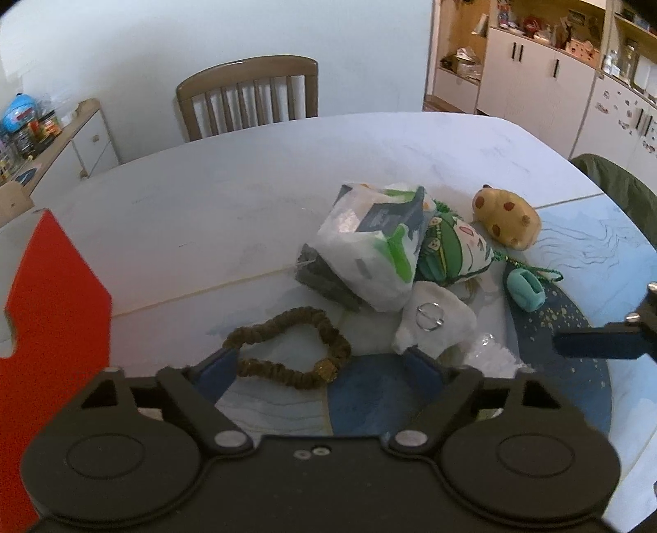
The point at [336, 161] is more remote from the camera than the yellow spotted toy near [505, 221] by 4.5 inches.
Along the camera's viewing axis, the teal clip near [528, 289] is 7.9 inches out.
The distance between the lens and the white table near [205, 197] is 12.3 inches.
